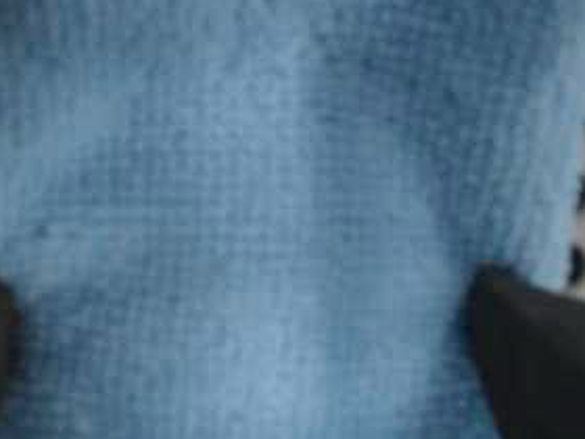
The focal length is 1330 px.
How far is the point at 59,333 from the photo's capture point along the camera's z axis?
6.10 inches

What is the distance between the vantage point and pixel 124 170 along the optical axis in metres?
0.152

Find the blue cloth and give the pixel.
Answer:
[239, 174]

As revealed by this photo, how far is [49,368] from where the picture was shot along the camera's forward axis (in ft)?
0.510

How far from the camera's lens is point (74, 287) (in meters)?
0.154

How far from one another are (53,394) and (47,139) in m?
0.030

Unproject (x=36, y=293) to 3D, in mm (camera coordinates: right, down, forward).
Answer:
(-30, 9, 155)

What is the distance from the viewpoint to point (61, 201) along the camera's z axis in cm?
15.3

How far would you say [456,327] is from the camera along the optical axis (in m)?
0.159

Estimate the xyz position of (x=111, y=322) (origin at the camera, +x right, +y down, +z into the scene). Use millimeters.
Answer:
(-21, 12, 154)

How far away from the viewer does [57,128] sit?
15.0 cm

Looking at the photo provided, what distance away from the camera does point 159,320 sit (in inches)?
6.07
